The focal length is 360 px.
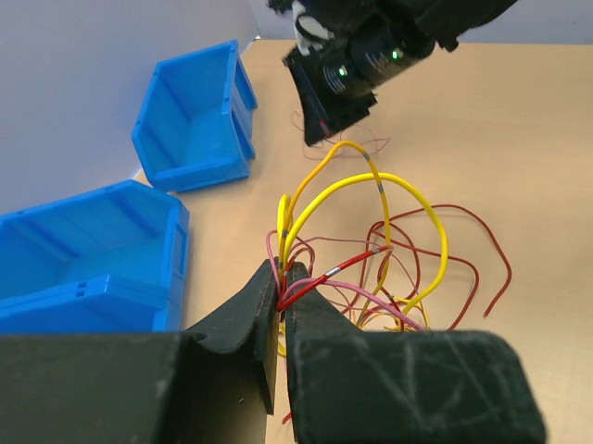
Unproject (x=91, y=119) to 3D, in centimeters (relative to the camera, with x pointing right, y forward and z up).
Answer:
(-32.7, 56.4, 16.9)

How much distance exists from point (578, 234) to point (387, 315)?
22.5cm

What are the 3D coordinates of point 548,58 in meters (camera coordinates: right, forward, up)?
(0.386, 0.554, 0.261)

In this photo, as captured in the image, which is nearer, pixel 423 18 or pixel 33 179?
pixel 423 18

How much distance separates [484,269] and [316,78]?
27.0cm

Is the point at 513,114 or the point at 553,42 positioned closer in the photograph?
the point at 513,114

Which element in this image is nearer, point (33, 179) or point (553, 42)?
point (33, 179)

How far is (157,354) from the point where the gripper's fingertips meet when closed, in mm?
117

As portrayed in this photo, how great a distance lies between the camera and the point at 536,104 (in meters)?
0.507

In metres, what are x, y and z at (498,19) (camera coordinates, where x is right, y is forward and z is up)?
(0.333, 0.601, 0.348)

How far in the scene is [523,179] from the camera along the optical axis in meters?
0.443

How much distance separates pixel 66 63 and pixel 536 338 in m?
0.678

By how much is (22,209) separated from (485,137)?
658 mm

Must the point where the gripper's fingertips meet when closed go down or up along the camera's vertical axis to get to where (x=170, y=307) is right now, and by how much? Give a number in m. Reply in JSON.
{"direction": "down", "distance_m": 0.074}

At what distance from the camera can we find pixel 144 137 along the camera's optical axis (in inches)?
20.77

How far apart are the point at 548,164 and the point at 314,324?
1.600 feet

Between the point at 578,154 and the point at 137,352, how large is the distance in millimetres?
556

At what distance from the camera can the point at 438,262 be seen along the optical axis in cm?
40.9

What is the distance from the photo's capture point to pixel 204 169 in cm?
52.5

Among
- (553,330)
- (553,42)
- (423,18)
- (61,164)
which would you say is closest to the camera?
(423,18)

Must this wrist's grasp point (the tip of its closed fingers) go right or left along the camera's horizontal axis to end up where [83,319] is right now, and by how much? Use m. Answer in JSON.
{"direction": "left", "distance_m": 0.233}

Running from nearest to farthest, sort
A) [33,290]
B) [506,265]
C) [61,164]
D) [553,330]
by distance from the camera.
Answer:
[553,330] → [506,265] → [33,290] → [61,164]

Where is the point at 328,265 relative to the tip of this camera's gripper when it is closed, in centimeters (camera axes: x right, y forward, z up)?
(4.1, 29.3, -3.1)

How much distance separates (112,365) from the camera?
3.2cm

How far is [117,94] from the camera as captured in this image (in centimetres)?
59.0

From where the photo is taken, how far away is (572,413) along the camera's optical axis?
0.991 feet

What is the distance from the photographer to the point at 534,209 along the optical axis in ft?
1.368
